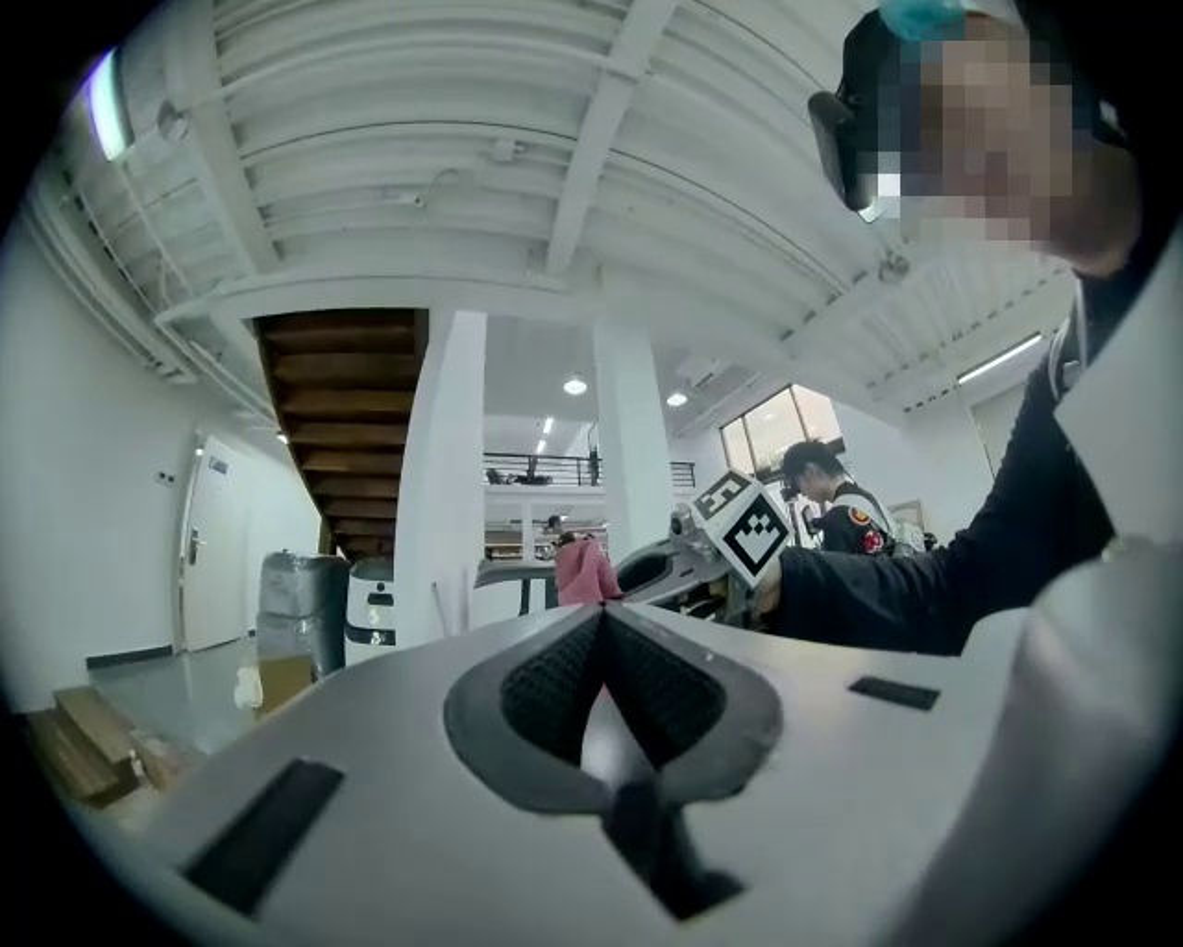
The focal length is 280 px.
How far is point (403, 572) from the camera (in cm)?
90.1
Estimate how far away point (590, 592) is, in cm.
21.2
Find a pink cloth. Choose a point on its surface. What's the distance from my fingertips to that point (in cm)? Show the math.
Where the fingertips would meet: pixel (616, 595), depth ≈ 11.0 cm
Pink cloth: pixel (585, 568), depth ≈ 22.4 cm
Ahead = object depth − fingertip depth = 22.4 − 11.0 = 11.4 cm
Right of the fingertips ≈ -1.8 cm
Down from the fingertips ≈ 3.1 cm
Distance = √(ahead² + right² + down²) = √(11.4² + (-1.8)² + 3.1²) = 12.0 cm
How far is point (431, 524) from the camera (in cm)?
113.5
